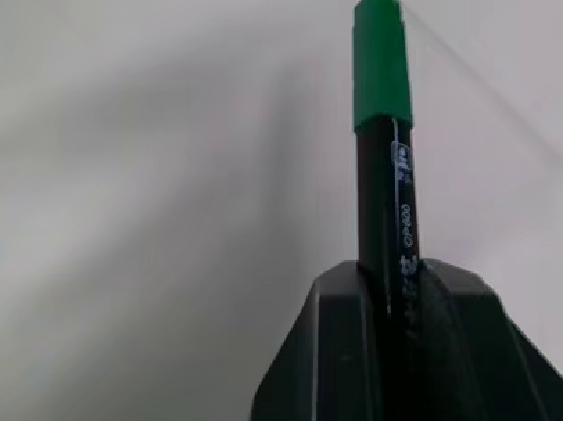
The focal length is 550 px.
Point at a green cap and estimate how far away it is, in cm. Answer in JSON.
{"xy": [382, 58], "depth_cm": 10.9}
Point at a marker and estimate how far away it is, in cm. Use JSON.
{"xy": [388, 215], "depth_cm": 9.3}
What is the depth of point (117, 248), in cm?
17.2
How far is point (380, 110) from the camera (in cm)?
10.2
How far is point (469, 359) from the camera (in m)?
0.06
